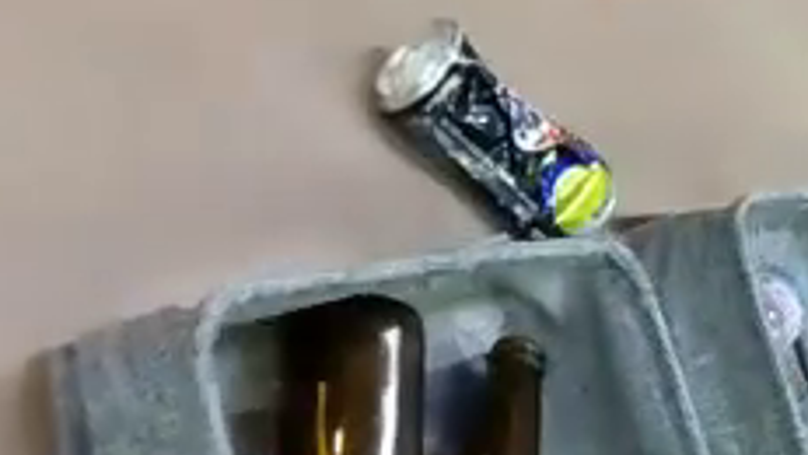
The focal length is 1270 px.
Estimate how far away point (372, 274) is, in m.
0.425
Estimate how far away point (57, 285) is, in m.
0.434
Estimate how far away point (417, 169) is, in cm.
61.8
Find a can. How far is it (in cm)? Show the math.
Position in the image: (452, 106)
Endpoints: (463, 176), (527, 106)
Span in the image = √((527 − 463)² + (176 − 106)²) = 95 px
Physical span ≈ 4.6 cm
Distance = focal length × physical span / span in the image = 1270 × 4.6 / 95 = 61.5 cm
